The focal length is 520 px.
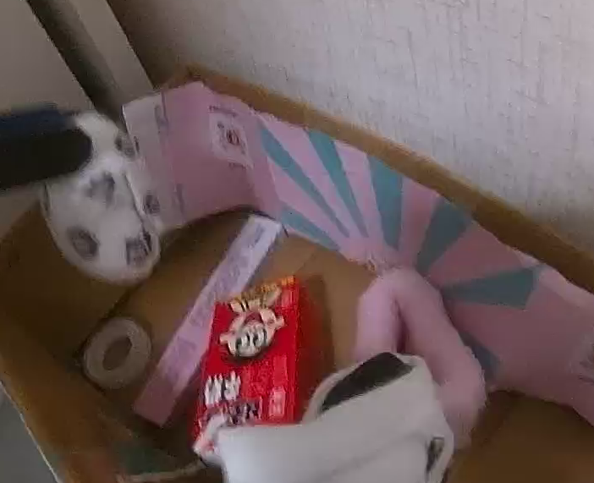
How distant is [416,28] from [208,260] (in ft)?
0.600

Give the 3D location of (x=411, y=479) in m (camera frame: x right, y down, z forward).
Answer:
(0.025, 0.052, 0.104)

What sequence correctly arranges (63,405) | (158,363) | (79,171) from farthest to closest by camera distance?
(158,363) → (63,405) → (79,171)

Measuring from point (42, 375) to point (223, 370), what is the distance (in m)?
0.086

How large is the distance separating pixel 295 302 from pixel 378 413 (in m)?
0.133

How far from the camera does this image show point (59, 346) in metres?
0.269

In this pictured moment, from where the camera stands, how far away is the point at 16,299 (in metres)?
0.246

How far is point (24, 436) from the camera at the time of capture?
264mm

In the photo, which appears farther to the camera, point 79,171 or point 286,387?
point 286,387

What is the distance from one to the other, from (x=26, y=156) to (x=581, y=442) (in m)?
0.230

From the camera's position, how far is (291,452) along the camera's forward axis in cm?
9.7

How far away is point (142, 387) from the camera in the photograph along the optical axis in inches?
10.11

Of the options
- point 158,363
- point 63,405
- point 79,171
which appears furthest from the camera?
point 158,363

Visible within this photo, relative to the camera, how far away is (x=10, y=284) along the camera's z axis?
9.49 inches

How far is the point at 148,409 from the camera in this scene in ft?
0.812

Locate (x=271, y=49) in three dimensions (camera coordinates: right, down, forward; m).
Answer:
(-0.011, -0.082, 0.209)

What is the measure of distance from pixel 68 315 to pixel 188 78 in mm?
142

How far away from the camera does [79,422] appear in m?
0.197

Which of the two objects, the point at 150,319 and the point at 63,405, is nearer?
the point at 63,405

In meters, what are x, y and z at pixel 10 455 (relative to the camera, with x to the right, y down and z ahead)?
(-0.175, 0.118, 0.259)

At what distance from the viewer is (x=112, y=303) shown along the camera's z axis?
286mm

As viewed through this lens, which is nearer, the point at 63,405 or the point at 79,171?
the point at 79,171
